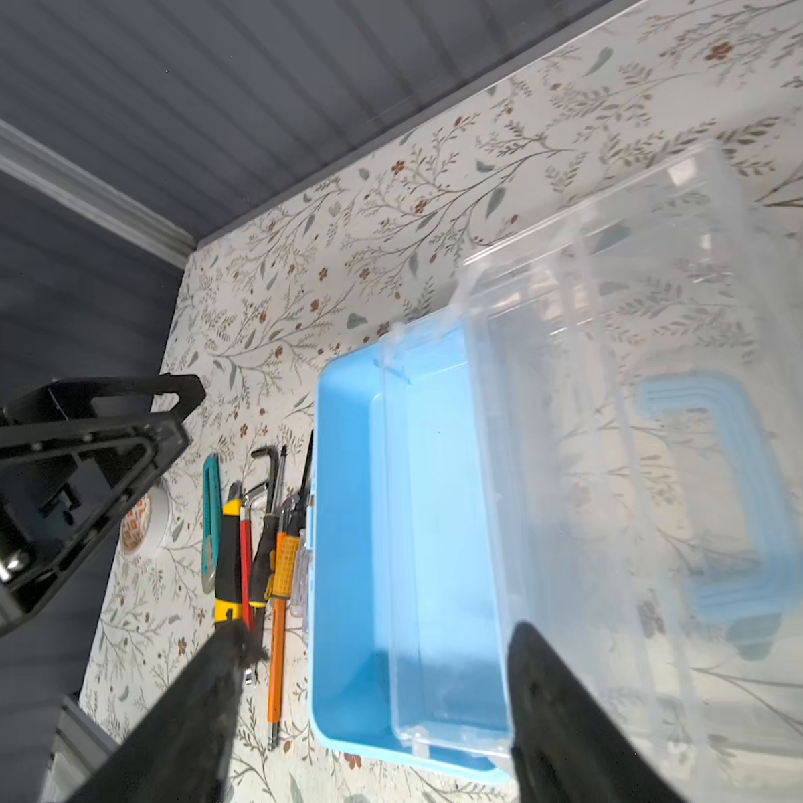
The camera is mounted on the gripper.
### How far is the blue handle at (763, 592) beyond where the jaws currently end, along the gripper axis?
It's 10.3 centimeters.

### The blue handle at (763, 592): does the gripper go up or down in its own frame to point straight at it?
Go down.

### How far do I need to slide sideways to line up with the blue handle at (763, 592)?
Roughly 20.6 centimeters to the right.

